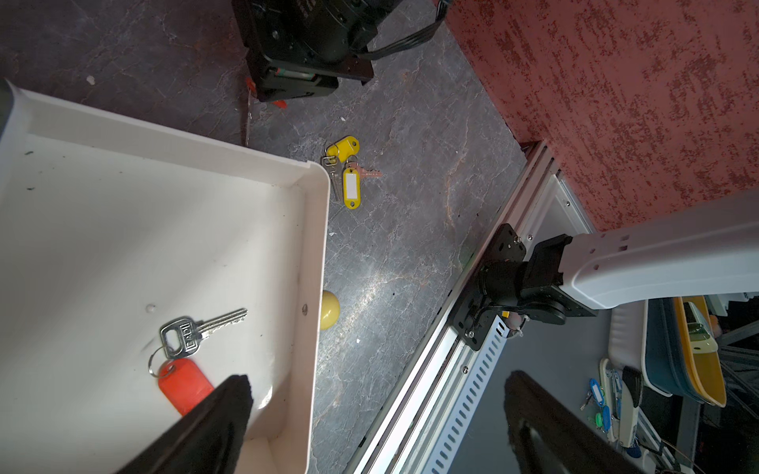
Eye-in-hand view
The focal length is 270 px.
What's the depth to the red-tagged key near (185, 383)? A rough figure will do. Around 18 centimetres
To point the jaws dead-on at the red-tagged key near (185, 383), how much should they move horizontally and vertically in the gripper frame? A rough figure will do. Left: 13 centimetres, then down: 8 centimetres
